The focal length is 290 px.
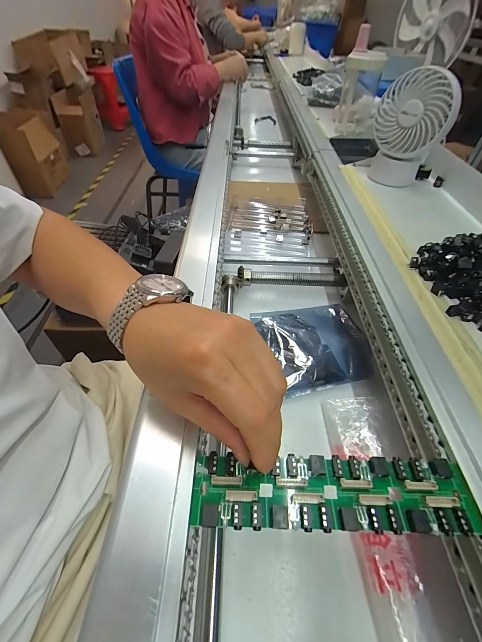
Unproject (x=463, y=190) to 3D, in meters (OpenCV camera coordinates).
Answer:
(0.369, -0.217, 0.477)

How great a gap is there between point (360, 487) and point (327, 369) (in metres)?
0.182

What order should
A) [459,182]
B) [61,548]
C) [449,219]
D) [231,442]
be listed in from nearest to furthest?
1. [231,442]
2. [61,548]
3. [449,219]
4. [459,182]

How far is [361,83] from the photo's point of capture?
88.2 cm

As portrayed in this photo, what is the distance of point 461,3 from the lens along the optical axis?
1.148 m

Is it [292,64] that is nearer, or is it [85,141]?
[292,64]

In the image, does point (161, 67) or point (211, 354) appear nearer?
point (211, 354)

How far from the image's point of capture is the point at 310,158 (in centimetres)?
64.6

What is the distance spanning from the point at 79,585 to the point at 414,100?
739 millimetres

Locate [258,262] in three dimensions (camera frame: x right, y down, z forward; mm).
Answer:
(29, -99, 492)

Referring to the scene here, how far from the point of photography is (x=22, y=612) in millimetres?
230

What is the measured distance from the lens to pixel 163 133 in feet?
3.552

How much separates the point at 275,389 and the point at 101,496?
24.1cm

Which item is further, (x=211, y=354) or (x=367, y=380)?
(x=367, y=380)

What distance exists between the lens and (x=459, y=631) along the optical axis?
0.203m

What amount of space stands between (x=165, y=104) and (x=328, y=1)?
1.137 metres

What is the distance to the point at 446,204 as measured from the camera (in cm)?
44.2

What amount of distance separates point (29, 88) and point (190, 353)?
271.5 cm

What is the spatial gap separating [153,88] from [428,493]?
1334 millimetres

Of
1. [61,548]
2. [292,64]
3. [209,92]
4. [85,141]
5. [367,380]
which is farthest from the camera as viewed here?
[85,141]

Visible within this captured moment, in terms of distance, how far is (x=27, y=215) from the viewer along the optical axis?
0.293 meters

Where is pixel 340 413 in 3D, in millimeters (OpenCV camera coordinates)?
(115, 107, 333)

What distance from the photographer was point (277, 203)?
673mm
